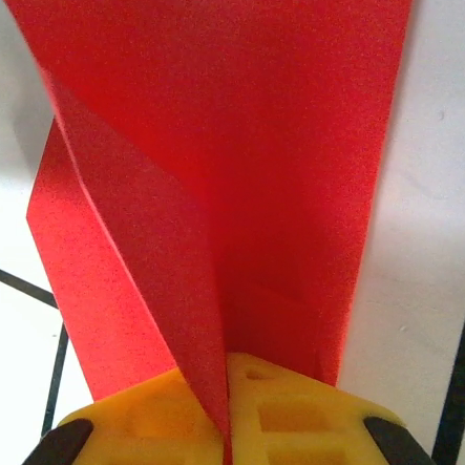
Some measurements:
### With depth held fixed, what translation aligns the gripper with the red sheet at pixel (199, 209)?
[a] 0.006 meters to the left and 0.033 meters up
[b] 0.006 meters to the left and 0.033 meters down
[a]

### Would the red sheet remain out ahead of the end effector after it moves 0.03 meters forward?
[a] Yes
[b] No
[b]

